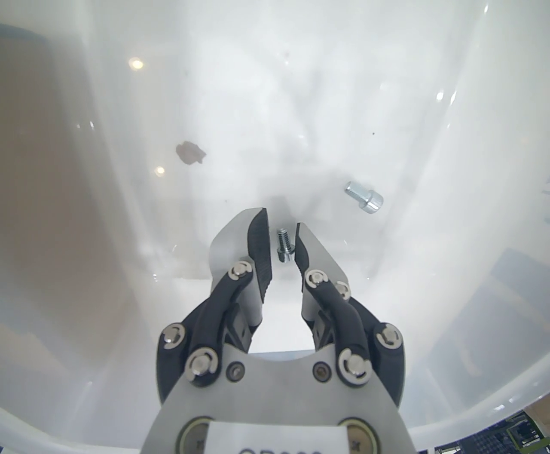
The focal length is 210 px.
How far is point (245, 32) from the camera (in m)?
0.081
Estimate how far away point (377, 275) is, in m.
0.169
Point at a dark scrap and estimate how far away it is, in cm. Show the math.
Position in the image: (189, 153)
Endpoints: (179, 144), (200, 163)
Size in pixels = √((200 - 179)² + (163 - 144)²) = 28 px
True size ≈ 1.4 cm
Distance from the camera = focal length × true size / size in pixels = 210 × 1.4 / 28 = 10.5 cm
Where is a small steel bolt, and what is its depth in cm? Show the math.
Position in the image: (285, 246)
Endpoints: (285, 229), (285, 262)
Size in pixels = 262 - 229 = 33 px
True size ≈ 2.3 cm
Distance from the camera = focal length × true size / size in pixels = 210 × 2.3 / 33 = 14.6 cm
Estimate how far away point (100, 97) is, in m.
0.091
